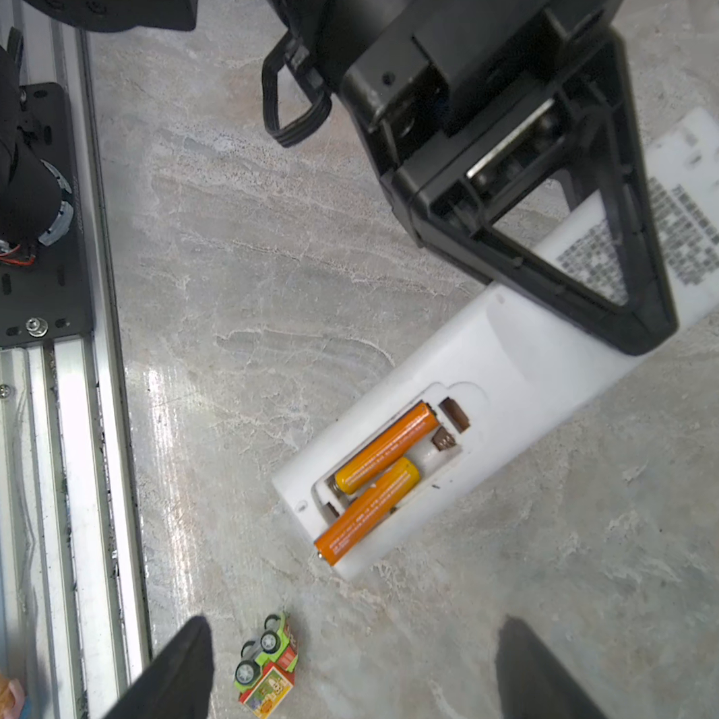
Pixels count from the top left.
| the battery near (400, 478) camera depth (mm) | 157 |
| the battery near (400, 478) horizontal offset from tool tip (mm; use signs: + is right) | 17 |
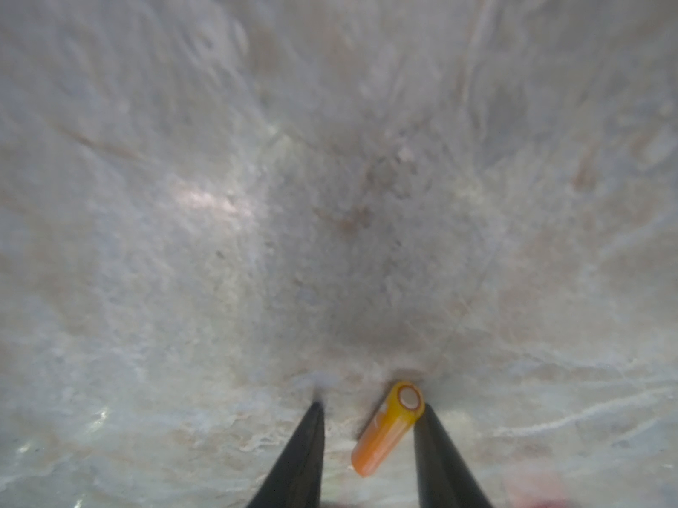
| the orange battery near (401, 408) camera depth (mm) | 84 |
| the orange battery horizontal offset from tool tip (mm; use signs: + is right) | 10 |
